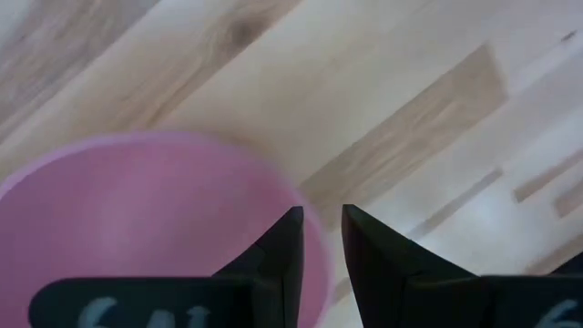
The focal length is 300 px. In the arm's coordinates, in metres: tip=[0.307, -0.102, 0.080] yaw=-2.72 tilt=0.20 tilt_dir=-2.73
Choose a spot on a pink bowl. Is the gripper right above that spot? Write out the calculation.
Pink bowl: pixel (137, 219)
Where the gripper would land: (283, 151)
Offset right in the picture ≈ -0.095 m
Offset up in the picture ≈ -0.038 m
Picture right, in the arm's axes = (cos(yaw), sin(yaw)) = (cos(-2.72), sin(-2.72)) = (-0.912, -0.409)
Picture up, in the arm's axes = (-sin(yaw), cos(yaw)) = (0.409, -0.912)
Move = offset right × picture right + offset up × picture up = -0.095 × (-0.912, -0.409) + (-0.038) × (0.409, -0.912) = (0.071, 0.074) m
Target = tip + move = (0.307, -0.102) + (0.071, 0.074) = (0.378, -0.028) m
Length of the move = √(0.071² + 0.074²) = 0.103 m
Lined up (within 0.02 m)? 0.103 ≥ 0.02, so no
